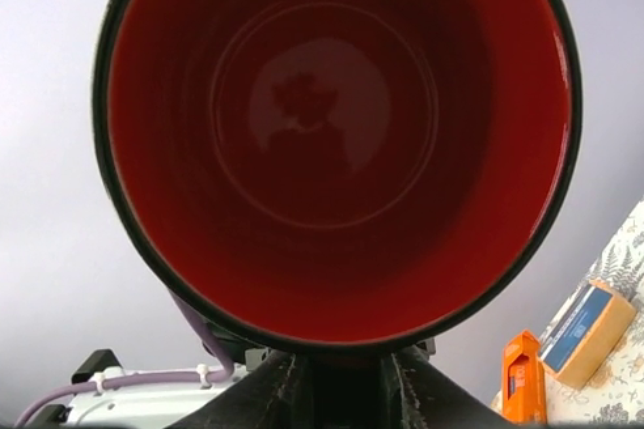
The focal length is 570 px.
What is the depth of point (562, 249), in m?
0.769
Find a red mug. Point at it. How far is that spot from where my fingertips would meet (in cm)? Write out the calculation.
Where the fingertips would meet: at (346, 327), depth ≈ 14.9 cm
Red mug: at (338, 75), depth ≈ 15.0 cm
Forward = object depth − fingertip depth = 15.0 − 14.9 = 0.1 cm
Right of the fingertips ≈ -0.2 cm
Down from the fingertips ≈ -6.7 cm
Distance = √(forward² + right² + down²) = √(0.1² + (-0.2)² + (-6.7)²) = 6.7 cm
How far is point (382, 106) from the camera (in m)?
0.153
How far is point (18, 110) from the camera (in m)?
0.739
